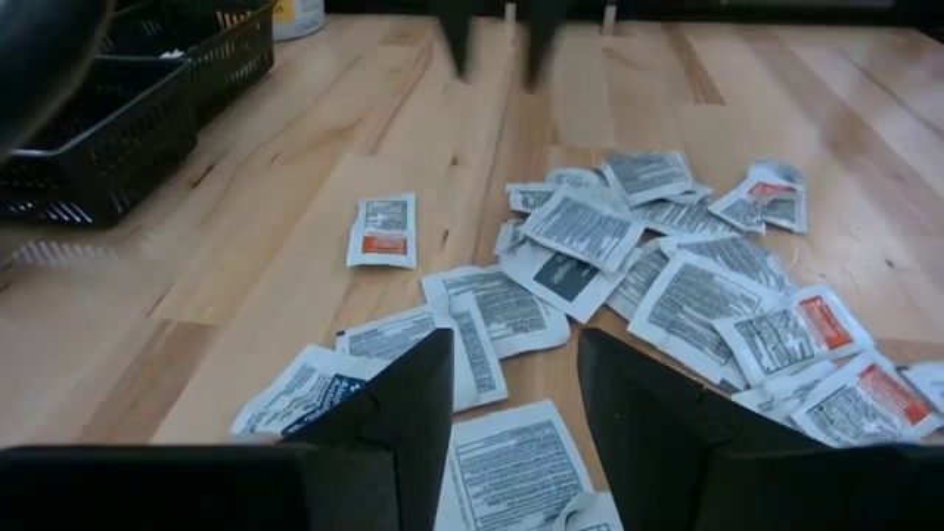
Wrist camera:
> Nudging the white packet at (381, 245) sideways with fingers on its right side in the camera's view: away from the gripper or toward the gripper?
away from the gripper
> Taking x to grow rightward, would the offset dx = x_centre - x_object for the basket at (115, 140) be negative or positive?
positive
